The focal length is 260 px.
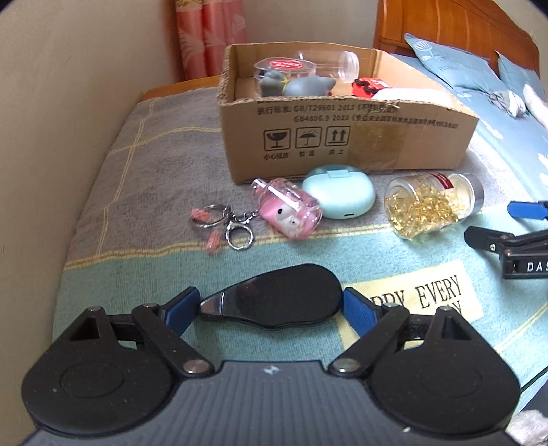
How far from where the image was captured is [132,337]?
0.087 m

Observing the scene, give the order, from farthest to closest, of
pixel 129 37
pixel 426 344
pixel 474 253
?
pixel 129 37 > pixel 474 253 > pixel 426 344

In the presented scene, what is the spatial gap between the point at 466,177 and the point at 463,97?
3.066ft

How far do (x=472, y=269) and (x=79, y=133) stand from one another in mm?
402

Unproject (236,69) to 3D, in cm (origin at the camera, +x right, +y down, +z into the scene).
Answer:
(-5.2, -24.8, 33.5)

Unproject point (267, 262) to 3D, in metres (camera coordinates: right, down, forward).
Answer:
(-0.002, 0.022, 0.175)

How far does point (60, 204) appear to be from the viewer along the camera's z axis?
7.02 inches

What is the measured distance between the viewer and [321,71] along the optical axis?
0.341 m

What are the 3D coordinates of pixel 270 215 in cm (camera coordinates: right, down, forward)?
(0.0, -1.0, 17.4)

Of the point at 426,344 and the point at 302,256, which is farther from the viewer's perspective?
the point at 302,256

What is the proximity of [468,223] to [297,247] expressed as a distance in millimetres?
171

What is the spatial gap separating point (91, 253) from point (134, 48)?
1.241 feet

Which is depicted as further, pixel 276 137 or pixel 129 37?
pixel 129 37

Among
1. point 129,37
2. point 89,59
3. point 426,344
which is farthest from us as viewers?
point 129,37

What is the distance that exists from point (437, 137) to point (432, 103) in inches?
1.55

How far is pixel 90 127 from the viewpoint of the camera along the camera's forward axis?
22.7 cm

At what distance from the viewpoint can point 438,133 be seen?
18.9 cm

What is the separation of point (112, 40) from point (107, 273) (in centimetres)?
33.7

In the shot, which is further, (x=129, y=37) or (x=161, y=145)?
(x=129, y=37)

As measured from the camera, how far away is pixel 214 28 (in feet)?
1.661

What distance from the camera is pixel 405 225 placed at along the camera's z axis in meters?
0.169

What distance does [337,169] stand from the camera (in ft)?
0.646

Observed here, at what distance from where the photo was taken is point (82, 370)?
0.047 m
